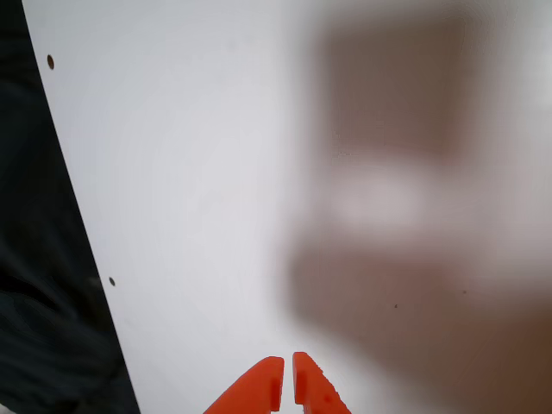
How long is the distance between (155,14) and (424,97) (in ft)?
0.362

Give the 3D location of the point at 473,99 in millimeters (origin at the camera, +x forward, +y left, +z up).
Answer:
(81, -53, 30)

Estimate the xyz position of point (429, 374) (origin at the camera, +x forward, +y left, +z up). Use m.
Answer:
(0.117, -0.061, -0.064)

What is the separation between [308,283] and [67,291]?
0.333m

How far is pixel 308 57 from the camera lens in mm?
99

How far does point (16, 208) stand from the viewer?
0.296 meters

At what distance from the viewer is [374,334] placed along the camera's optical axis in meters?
0.124

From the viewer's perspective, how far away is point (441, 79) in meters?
0.083

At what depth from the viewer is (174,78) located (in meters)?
0.130

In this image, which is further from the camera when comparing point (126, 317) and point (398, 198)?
point (126, 317)

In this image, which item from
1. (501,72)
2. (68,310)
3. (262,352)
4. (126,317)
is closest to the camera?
(501,72)

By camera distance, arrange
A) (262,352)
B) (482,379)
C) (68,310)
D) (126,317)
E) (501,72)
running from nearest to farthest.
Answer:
(501,72) < (482,379) < (262,352) < (126,317) < (68,310)

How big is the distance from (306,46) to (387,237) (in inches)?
2.77

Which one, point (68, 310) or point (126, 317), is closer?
point (126, 317)

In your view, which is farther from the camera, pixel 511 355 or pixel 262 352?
pixel 262 352

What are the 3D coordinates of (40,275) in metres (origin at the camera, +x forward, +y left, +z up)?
(0.331, 0.259, -0.071)

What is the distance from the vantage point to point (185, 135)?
13.9 cm

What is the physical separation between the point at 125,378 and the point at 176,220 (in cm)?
43.4

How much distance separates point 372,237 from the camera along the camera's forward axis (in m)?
0.109

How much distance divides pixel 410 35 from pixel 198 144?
0.092 metres

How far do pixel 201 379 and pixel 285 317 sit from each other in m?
0.111

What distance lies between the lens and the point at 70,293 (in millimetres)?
345

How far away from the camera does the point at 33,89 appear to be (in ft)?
0.839
